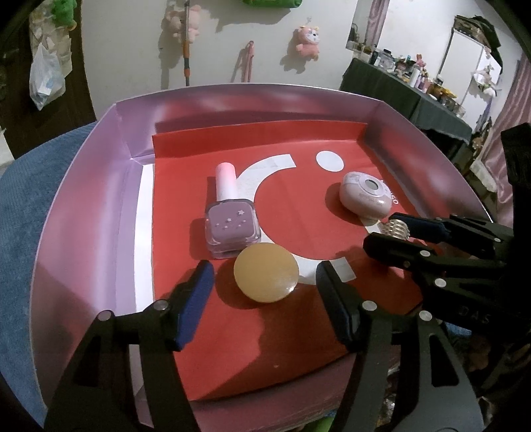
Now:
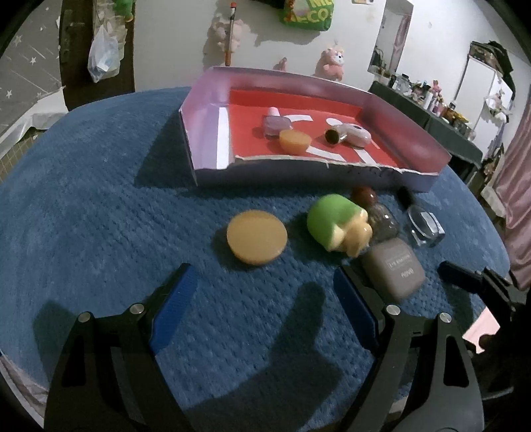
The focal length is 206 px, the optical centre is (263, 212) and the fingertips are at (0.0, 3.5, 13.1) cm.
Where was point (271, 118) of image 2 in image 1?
[215, 212]
